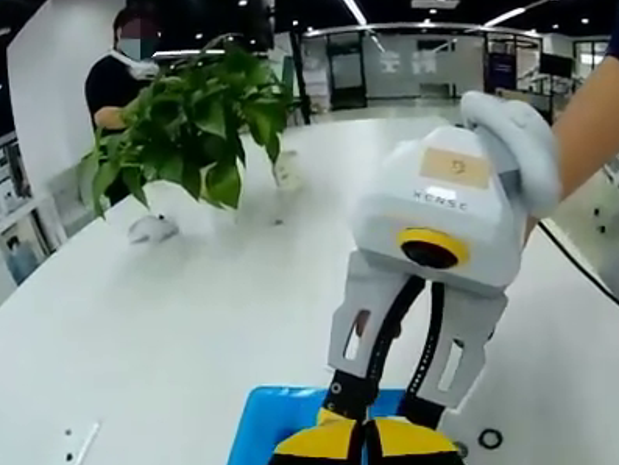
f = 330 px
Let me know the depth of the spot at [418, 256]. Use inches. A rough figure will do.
5 inches.
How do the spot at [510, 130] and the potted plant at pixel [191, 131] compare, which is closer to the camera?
The spot at [510, 130].
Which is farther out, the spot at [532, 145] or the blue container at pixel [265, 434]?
The blue container at pixel [265, 434].
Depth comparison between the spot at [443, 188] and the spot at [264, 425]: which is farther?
The spot at [264, 425].
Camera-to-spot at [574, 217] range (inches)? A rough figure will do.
71 inches.
